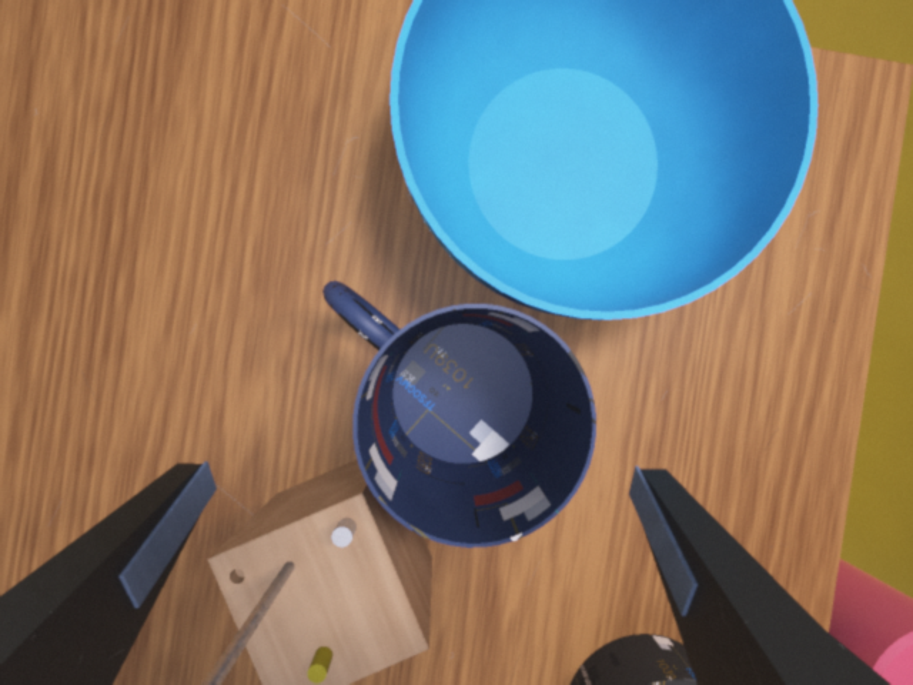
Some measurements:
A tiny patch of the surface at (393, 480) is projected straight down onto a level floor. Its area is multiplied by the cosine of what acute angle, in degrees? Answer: 89°
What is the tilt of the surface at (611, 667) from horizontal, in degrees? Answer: 88°
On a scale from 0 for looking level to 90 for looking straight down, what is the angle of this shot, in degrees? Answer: 88°
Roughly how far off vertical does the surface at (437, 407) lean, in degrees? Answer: 90°
